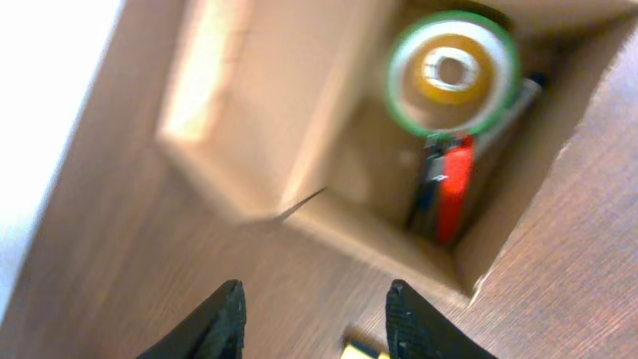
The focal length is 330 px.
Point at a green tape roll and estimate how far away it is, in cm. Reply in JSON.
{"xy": [462, 23], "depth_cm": 22.8}
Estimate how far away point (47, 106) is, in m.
0.377
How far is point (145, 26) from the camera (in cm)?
36.2
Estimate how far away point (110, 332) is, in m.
0.454
